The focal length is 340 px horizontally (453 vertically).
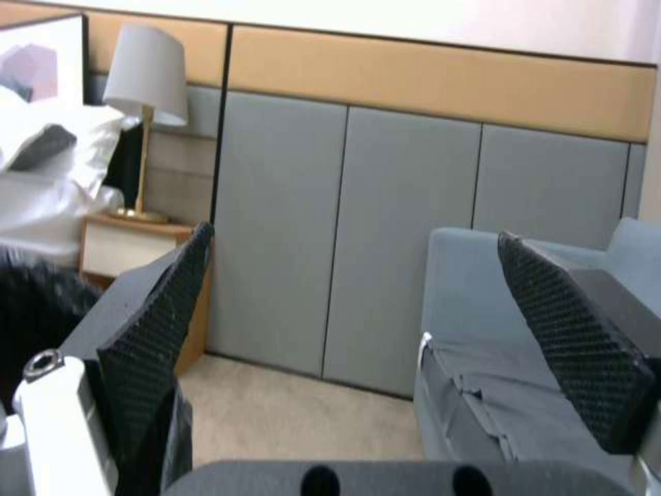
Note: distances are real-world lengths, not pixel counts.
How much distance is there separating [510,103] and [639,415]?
58.40 inches

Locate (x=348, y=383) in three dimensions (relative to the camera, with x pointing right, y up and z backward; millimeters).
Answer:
(74, -423, -1422)

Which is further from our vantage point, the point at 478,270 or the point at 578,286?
the point at 478,270

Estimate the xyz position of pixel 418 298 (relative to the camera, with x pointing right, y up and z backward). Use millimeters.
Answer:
(358, -150, -1373)

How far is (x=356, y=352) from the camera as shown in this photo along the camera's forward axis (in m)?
1.41

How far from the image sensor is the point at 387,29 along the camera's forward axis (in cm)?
138.0

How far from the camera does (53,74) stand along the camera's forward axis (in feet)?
4.84

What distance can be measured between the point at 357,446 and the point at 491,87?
1134mm

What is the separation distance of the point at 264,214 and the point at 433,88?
0.79 m

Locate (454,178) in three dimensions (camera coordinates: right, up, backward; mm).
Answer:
(497, 214, -1350)

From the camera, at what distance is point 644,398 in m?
0.07

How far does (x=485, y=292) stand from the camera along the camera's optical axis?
115.0cm

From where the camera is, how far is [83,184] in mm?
1234

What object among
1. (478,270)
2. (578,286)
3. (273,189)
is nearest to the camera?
(578,286)

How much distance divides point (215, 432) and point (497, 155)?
126.8cm

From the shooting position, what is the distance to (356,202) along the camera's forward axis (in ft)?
4.56

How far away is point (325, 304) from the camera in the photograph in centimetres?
141.6

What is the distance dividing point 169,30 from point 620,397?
1.77m

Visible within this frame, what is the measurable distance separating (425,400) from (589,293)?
902 mm

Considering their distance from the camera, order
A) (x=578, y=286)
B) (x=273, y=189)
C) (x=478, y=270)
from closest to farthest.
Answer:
(x=578, y=286) → (x=478, y=270) → (x=273, y=189)

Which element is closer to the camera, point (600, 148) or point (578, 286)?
point (578, 286)

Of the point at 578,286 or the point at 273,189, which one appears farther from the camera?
the point at 273,189

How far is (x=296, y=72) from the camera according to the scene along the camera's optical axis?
1414 millimetres
